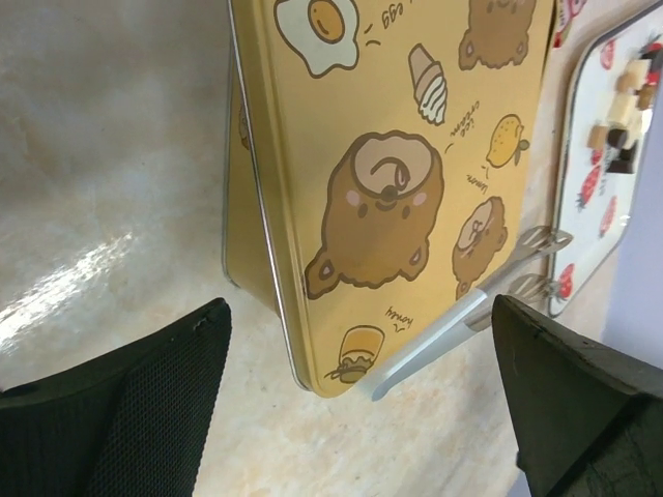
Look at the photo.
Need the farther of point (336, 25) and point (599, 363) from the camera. Point (336, 25)
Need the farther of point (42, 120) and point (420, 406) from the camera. Point (420, 406)
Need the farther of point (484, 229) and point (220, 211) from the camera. Point (484, 229)
